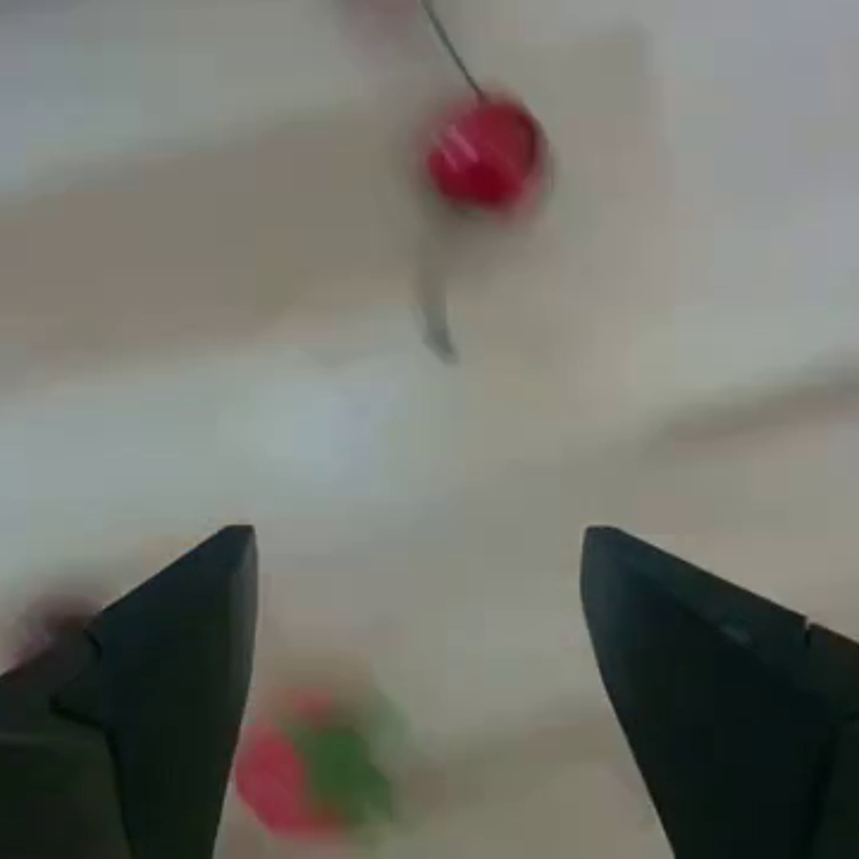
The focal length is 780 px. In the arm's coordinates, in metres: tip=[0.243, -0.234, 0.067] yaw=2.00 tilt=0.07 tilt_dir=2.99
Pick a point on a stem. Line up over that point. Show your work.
Stem: pixel (452, 51)
Spot straight below the gripper: (400, 417)
Error right in the image ≈ 0.009 m
Error up in the image ≈ 0.078 m
Image right, in the arm's axes = (cos(yaw), sin(yaw)) = (cos(2.00), sin(2.00)) = (-0.416, 0.909)
Image up, in the arm's axes = (-sin(yaw), cos(yaw)) = (-0.909, -0.416)
Move = error right * image right + error up * image up = 0.009 * (-0.416, 0.909) + 0.078 * (-0.909, -0.416) = (-0.075, -0.024) m
Goal = tip + move = (0.243, -0.234) + (-0.075, -0.024) = (0.168, -0.258) m
Distance to move = sqrt((-0.075)^2 + (-0.024)^2) = 0.079 m
Lined up before moving (within 0.02 m)? 0.079 >= 0.02, so no
